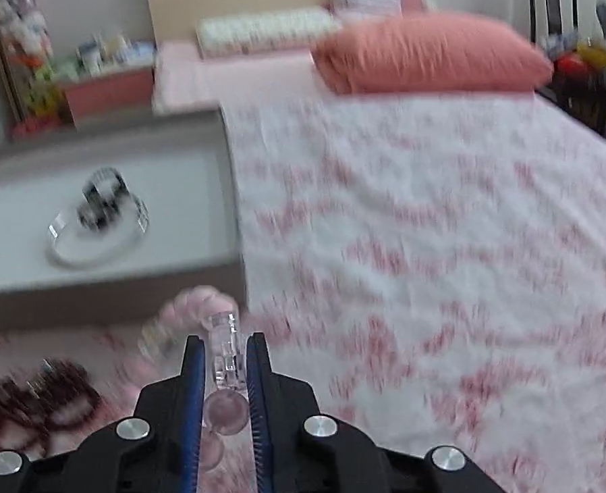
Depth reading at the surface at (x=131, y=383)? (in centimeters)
16.6 cm.
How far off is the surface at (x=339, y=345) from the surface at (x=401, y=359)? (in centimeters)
3.0 cm.
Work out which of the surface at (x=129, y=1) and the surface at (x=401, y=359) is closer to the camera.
The surface at (x=401, y=359).
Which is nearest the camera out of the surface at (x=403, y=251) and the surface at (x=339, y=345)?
The surface at (x=339, y=345).
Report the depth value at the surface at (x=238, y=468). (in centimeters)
14.4 cm.
